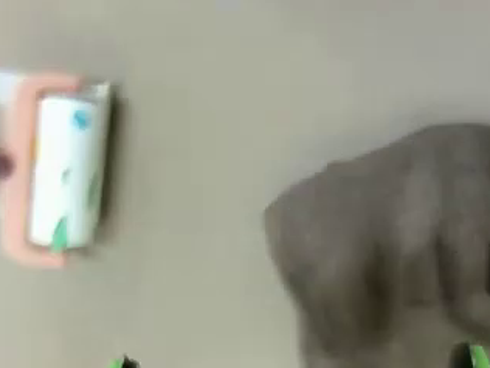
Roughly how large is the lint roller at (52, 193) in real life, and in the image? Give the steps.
Physical size ≈ 13.1 cm
Edges: (47, 266), (62, 75)
Apparent size = sqrt((62 - 47)^2 + (266 - 75)^2) = 192 px
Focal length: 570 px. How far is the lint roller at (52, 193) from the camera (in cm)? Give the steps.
Distance = focal length * physical size / apparent size = 570 * 13.1 / 192 = 38.9 cm
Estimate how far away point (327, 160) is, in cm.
31.7
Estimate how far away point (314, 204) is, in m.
0.304
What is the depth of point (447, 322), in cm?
26.3
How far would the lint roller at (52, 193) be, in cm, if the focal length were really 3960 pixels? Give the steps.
Distance = focal length * physical size / apparent size = 3960 * 13.1 / 192 = 270.2 cm
